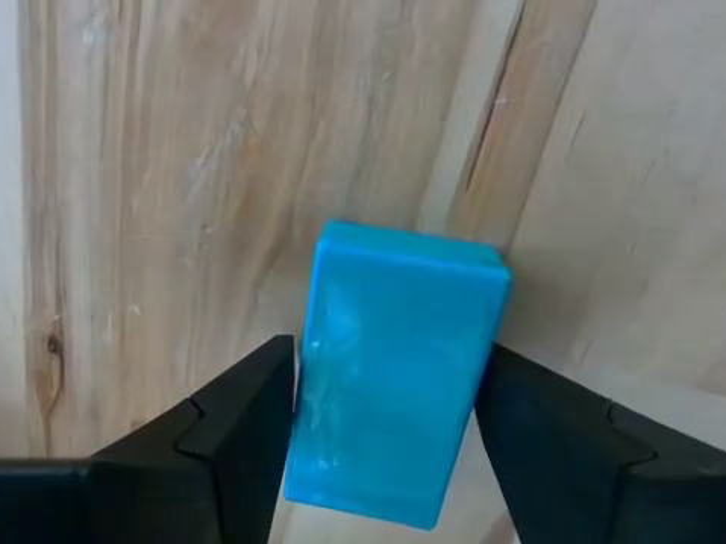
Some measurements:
the blue block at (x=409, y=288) lateral offset relative to the gripper: Right: 0.3 cm.
Image vertical correction to aim the fingers at the blue block: Up.
distance from camera to the blue block: 8.7 cm.
